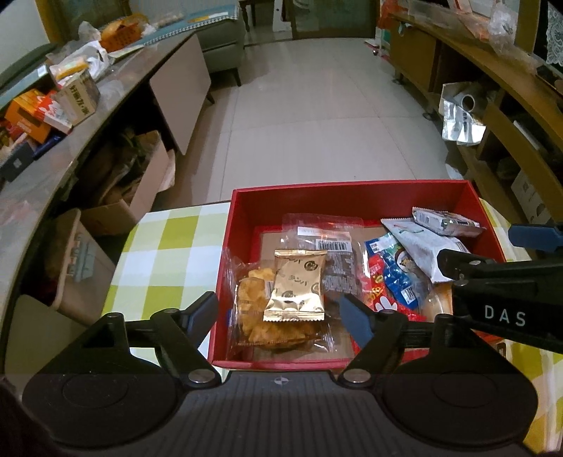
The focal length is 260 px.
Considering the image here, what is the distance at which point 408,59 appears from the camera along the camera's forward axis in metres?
0.838

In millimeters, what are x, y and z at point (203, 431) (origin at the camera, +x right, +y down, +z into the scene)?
(-15, 39, 40)

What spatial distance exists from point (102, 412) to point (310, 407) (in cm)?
4.7

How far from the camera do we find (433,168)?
2.381 ft

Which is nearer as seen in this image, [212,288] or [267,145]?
[212,288]

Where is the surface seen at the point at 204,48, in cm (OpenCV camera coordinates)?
(-36.3, -88.8, 96.6)

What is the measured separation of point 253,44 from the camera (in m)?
1.778

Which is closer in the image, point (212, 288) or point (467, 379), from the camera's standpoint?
point (467, 379)

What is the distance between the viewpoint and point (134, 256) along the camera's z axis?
337 millimetres

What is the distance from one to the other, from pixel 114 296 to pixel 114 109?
34.5cm

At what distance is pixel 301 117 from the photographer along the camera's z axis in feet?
3.128

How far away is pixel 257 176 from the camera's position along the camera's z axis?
2.587 ft

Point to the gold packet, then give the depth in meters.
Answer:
[297, 287], 0.222 meters

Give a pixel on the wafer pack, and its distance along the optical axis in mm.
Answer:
(445, 221), 227 mm

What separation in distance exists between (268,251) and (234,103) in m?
1.031

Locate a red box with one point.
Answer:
(348, 192)

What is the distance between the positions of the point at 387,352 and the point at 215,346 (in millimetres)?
155

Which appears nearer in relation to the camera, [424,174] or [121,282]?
[121,282]

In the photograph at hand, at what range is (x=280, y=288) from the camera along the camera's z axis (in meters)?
0.225

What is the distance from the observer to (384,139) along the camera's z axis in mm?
824
